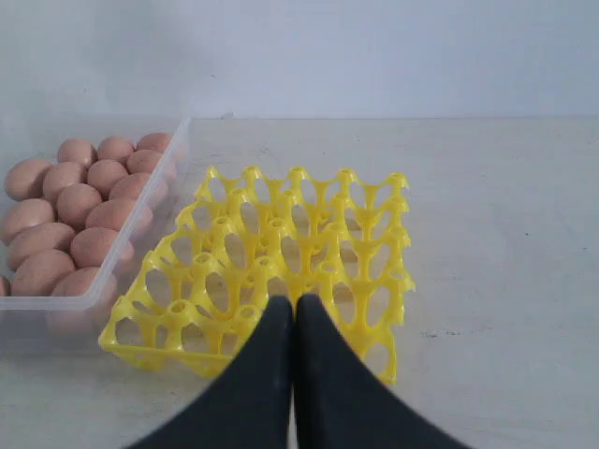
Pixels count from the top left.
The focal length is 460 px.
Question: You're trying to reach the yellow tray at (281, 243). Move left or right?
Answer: left

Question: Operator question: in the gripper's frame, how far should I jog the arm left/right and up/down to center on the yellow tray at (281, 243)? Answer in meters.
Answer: 0.012m to the left; 0.115m down

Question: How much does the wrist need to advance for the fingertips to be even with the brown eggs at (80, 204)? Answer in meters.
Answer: 0.306m

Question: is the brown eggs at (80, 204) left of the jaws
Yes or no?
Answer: yes

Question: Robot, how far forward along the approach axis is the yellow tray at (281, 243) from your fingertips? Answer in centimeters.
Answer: 29.7cm

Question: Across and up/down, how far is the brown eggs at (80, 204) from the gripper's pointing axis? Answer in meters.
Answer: 0.199m to the left; 0.078m down

